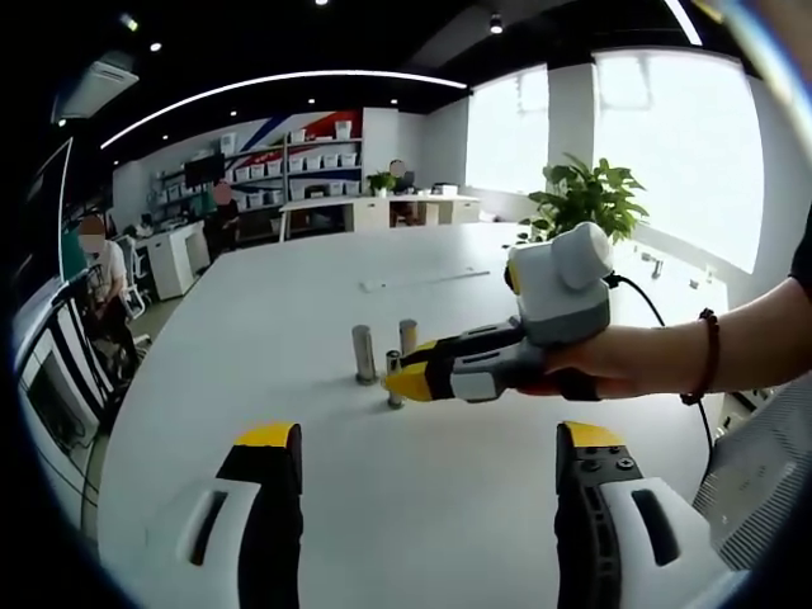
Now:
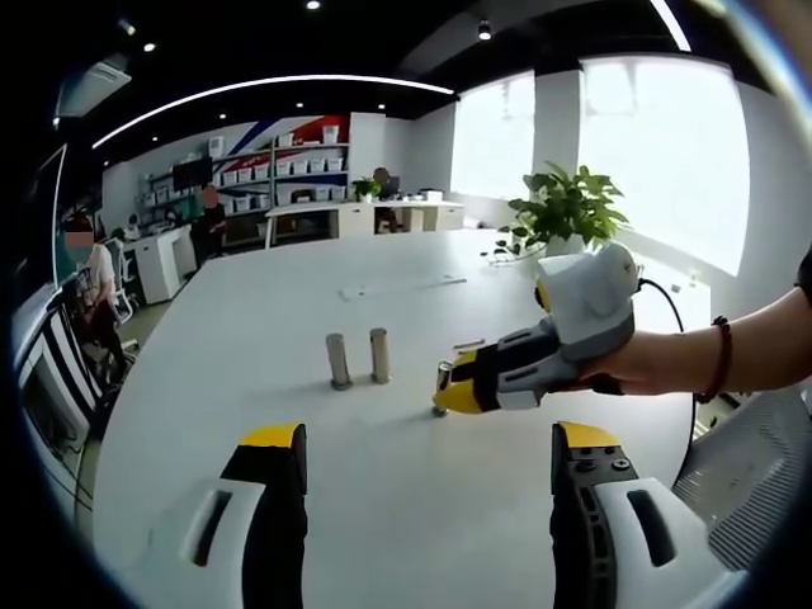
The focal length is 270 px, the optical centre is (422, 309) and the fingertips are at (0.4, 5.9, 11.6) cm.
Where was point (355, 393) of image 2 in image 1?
[380, 388]
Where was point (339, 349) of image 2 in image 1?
[365, 342]
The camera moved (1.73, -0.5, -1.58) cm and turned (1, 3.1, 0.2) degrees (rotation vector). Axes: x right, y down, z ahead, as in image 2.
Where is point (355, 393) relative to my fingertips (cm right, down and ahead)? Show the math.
In image 1: (380, 388)
Lens distortion: too large to triangulate
Depth ≈ 28.6 cm
Right of the camera ≈ -7.5 cm
Down from the camera ≈ 9.5 cm
From the fingertips = (right, down, depth) - fingertips = (-7.5, 9.5, 28.6) - (0.4, 5.9, 11.6) = (-7.9, 3.6, 17.0) cm
Is that point where the fingertips would close? no
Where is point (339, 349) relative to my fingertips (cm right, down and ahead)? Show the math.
In image 1: (365, 342)
Lens distortion: too large to triangulate
Depth ≈ 27.2 cm
Right of the camera ≈ -8.7 cm
Down from the camera ≈ 4.2 cm
From the fingertips = (right, down, depth) - fingertips = (-8.7, 4.2, 27.2) - (0.4, 5.9, 11.6) = (-9.1, -1.7, 15.6) cm
Is that point where the fingertips would close? no
